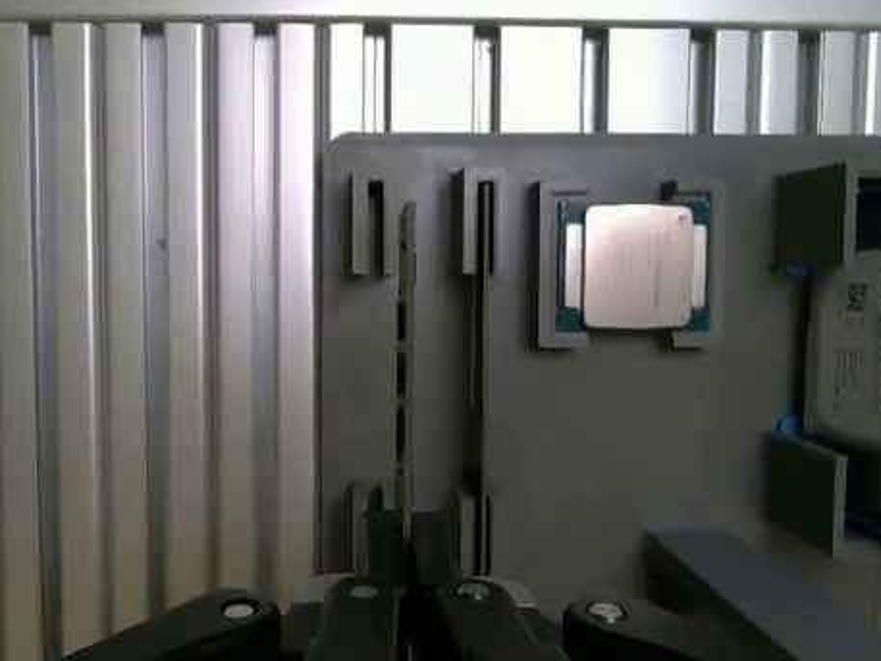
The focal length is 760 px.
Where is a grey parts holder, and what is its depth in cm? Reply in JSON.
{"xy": [581, 432], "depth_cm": 27.3}
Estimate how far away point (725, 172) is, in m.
0.270
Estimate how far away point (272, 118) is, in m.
0.276
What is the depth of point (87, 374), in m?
0.276
